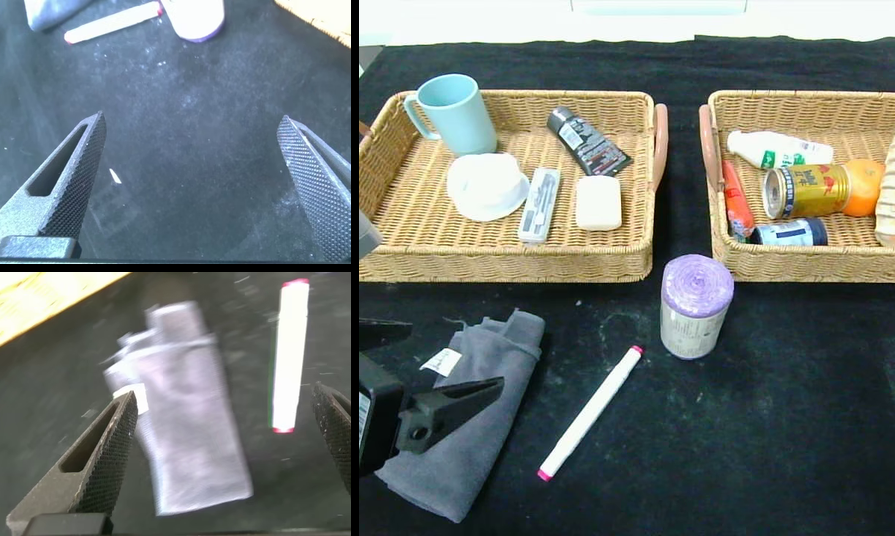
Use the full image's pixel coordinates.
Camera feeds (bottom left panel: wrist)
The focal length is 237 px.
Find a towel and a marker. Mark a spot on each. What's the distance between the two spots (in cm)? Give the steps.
Towel: pixel (188, 440), depth ≈ 21.6 cm
Marker: pixel (290, 353), depth ≈ 24.3 cm
Difference in the image plane ≈ 13.4 cm
Depth difference = 24.3 - 21.6 = 2.7 cm
Straight-line distance = sqrt(difference in the image plane^2 + depth difference^2) = sqrt(13.4^2 + 2.7^2) = 13.7 cm
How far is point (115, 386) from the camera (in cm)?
23.6
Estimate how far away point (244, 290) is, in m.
0.243
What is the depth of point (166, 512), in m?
0.217
